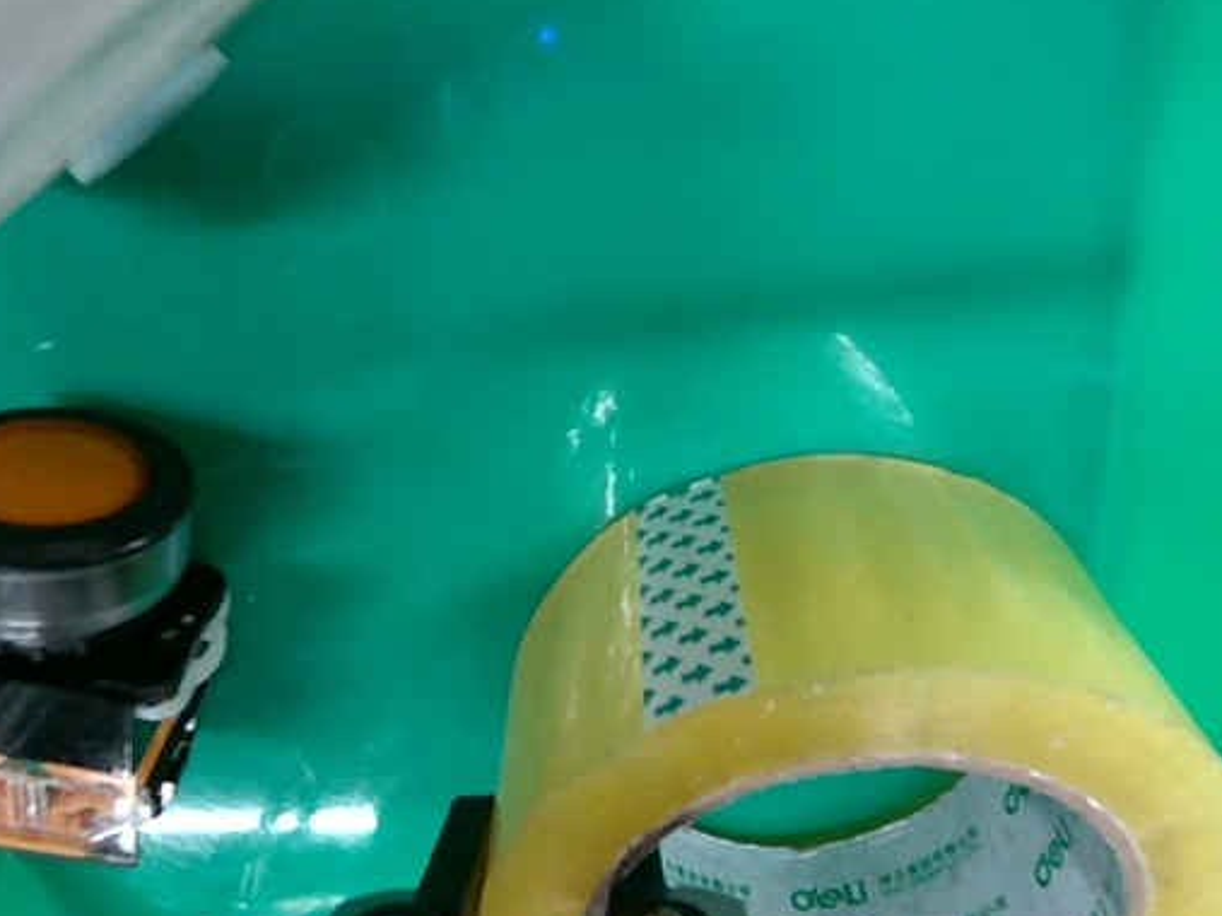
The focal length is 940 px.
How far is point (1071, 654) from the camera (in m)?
0.111
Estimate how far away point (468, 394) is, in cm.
13.1
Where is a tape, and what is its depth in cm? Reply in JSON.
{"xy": [789, 620], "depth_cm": 11.5}
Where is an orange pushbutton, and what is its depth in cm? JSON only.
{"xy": [30, 473], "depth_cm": 11.8}
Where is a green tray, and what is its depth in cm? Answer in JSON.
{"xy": [553, 215], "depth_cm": 11.8}
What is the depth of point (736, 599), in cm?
12.0
